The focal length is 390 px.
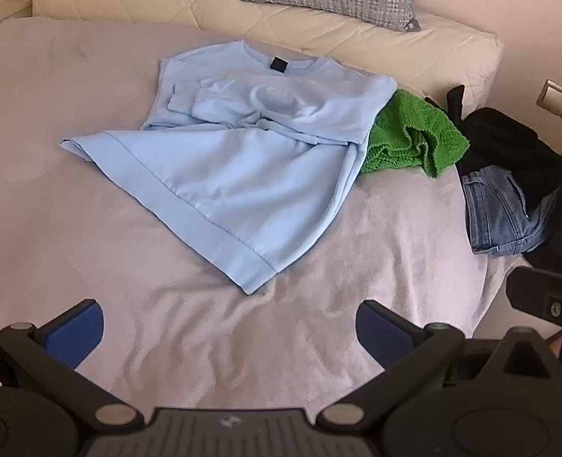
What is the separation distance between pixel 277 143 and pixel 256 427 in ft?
1.977

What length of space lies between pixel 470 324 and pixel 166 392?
545 millimetres

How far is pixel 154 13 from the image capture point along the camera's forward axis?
0.912m

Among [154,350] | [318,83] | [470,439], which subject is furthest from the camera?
[318,83]

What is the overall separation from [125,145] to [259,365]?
0.402 m

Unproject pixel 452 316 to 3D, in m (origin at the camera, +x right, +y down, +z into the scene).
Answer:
(0.286, 0.143, 0.590)

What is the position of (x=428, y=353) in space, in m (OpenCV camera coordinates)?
(0.037, 0.030, 0.088)

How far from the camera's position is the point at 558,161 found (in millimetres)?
711

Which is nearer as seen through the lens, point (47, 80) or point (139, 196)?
point (139, 196)

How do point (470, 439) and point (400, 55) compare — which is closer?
point (470, 439)

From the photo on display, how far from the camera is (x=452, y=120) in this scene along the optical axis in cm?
76.8

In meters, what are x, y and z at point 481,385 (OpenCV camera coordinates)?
(0.042, 0.032, 0.069)

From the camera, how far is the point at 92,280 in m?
0.527

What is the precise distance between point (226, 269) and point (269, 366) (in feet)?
0.519

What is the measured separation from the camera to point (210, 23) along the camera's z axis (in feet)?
2.885

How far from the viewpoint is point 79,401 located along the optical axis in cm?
6.3

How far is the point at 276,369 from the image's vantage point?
0.499 m

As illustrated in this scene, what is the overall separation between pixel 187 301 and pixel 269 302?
0.389ft

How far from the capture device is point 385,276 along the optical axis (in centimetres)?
55.4

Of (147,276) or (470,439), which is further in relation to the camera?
(147,276)

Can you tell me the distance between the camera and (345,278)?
55.9 centimetres

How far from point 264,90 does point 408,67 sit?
1.133ft

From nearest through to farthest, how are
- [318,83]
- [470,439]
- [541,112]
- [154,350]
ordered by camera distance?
[470,439], [154,350], [318,83], [541,112]
